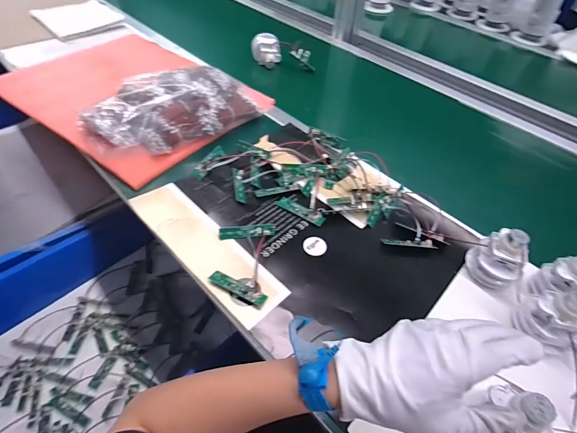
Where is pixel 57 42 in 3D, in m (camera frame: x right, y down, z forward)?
(-0.638, -0.481, 0.938)

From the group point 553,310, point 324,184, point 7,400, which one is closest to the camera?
point 553,310

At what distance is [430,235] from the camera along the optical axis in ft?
1.697

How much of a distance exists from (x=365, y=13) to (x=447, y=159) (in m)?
0.923

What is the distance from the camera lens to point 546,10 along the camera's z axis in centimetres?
111.7

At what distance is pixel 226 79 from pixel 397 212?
0.443 meters

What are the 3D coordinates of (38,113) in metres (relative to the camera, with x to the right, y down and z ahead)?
(-0.480, -0.200, 0.656)

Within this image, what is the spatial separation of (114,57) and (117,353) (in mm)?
701

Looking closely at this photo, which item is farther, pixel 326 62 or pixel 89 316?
pixel 326 62

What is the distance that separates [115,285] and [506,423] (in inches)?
31.18

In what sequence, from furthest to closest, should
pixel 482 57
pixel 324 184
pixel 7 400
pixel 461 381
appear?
pixel 482 57, pixel 7 400, pixel 324 184, pixel 461 381

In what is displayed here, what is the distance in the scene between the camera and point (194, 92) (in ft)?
2.033

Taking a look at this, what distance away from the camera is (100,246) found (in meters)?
0.767

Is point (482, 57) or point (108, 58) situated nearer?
point (108, 58)

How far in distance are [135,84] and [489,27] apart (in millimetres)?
1350

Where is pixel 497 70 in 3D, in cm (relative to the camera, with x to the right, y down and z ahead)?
(83.8, -58.2, 129.0)

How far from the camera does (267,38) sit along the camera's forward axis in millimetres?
882

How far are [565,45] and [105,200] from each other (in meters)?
1.617

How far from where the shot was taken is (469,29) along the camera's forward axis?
1.334m

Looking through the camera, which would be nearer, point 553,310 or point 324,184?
point 553,310

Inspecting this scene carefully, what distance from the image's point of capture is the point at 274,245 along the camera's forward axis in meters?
0.509

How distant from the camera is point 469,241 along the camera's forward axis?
1.651ft

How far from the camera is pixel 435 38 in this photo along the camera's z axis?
1.451 m
